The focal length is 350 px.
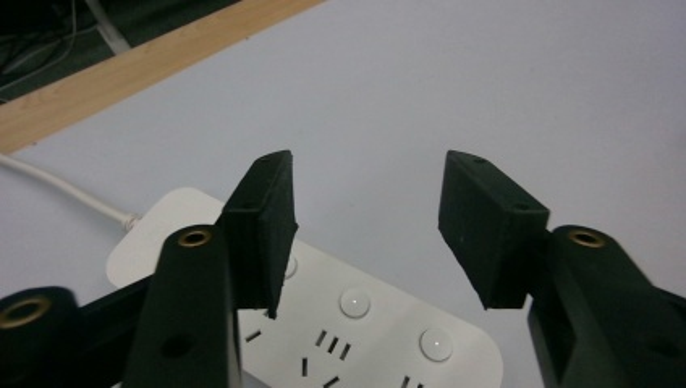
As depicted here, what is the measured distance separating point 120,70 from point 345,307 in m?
0.344

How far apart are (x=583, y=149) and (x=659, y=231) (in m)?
0.074

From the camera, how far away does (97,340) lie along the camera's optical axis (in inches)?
2.59

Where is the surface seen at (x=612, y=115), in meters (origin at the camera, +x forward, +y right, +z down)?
(0.283, 0.218, -0.064)

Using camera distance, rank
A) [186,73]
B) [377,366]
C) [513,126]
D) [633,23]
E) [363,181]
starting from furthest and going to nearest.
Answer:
[633,23] → [186,73] → [513,126] → [363,181] → [377,366]

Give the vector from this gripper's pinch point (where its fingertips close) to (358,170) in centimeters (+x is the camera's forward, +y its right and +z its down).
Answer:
(15.0, 0.6, -1.3)

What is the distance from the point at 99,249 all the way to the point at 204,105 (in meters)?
0.139

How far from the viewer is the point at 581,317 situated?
60mm

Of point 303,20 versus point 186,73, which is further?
point 303,20

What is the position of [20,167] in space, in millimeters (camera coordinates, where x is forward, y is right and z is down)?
(258, -239, -20)

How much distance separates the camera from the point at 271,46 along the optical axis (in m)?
0.342

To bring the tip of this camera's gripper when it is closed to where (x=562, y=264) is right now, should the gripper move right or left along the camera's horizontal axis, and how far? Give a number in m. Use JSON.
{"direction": "right", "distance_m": 0.039}

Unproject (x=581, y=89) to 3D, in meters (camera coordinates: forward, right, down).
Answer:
(0.300, 0.205, -0.090)

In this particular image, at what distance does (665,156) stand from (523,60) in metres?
0.136

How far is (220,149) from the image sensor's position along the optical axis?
27.1 cm

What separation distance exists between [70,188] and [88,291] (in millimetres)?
74

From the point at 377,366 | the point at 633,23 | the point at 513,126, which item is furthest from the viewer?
the point at 633,23

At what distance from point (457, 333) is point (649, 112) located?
26.4 centimetres

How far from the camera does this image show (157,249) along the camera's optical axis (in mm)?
190

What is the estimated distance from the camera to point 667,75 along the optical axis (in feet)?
1.009

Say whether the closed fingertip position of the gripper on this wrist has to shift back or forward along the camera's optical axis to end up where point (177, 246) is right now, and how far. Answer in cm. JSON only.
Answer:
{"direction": "back", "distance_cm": 3.4}

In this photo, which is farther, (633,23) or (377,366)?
(633,23)

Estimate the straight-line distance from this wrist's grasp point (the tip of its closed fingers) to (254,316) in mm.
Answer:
102

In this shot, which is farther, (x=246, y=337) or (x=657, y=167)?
(x=657, y=167)

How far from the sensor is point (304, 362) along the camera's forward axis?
16.0 centimetres

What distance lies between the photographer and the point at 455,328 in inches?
6.58

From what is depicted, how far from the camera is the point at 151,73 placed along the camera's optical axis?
1.143 ft
